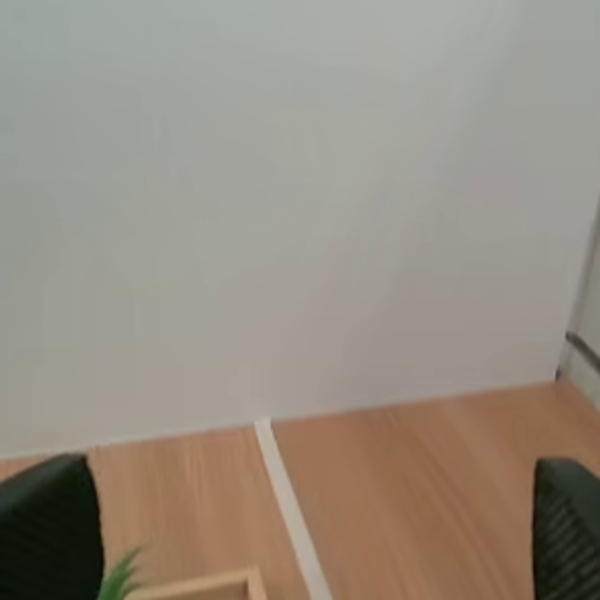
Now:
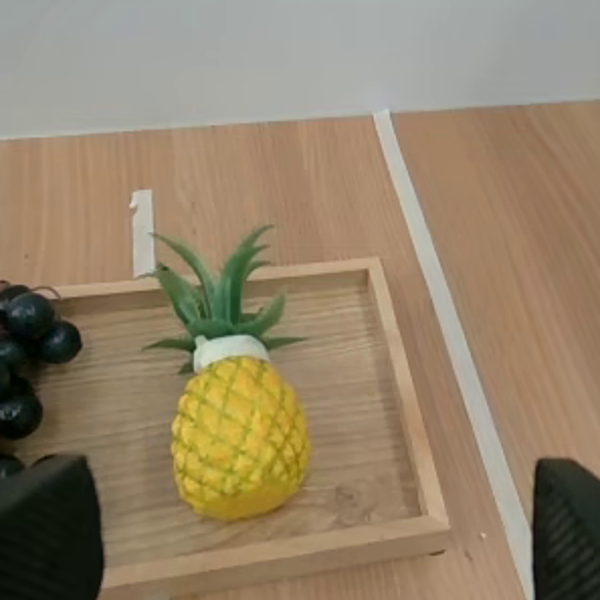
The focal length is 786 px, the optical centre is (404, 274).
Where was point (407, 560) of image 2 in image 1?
out of view
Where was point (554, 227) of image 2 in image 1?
[430, 519]
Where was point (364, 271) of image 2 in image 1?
[243, 584]
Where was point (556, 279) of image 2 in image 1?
[435, 573]
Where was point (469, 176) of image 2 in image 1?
[347, 477]
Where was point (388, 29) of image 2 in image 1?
[264, 346]
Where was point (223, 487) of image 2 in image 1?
out of view
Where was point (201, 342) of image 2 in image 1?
out of view
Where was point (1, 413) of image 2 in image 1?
out of view
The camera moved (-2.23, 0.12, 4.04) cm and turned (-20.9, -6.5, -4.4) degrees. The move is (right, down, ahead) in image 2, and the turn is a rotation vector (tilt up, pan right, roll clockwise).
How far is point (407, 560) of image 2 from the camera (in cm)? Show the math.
Same point in image 1: out of view, so can't triangulate
Depth by eye ≈ 35.5 cm
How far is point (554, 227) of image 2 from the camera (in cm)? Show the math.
Same point in image 1: (430, 519)
Lens distortion: small
With the camera's turn undone = (430, 519) rotated by (20.9, 6.5, 4.4) degrees = (510, 230)
Disparity in x = 510 - 554 = -44 px
Pixels from centre = 510 - 404 = 106 px
Depth = (focal length × move right - pixels from centre × move ahead) / disparity = (786 × (-2.23) - 106 × 4.04) / (-44) = (-1752.78 - 428.24) / (-44) = -2181.02 / (-44) = 49.6 cm
